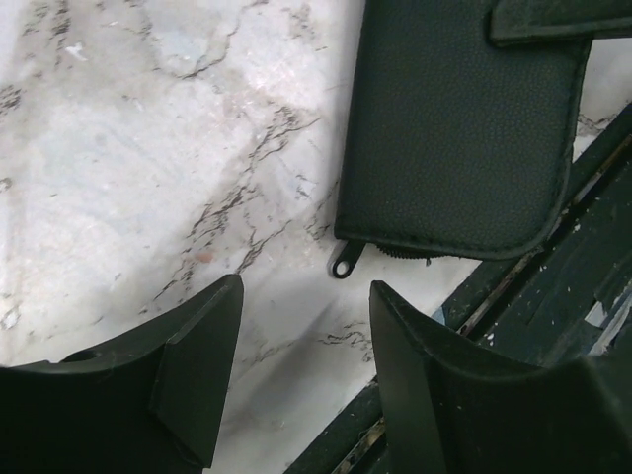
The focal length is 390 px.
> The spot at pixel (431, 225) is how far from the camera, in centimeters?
Close to 15.4 centimeters.
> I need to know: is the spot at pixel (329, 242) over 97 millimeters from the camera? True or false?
true
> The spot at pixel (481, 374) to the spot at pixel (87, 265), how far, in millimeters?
Somewhere around 130 millimeters.
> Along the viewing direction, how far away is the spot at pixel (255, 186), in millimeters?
About 156 millimeters.
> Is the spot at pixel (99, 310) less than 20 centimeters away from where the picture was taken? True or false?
true
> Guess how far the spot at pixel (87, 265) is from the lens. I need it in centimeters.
Roughly 13.4 centimeters.
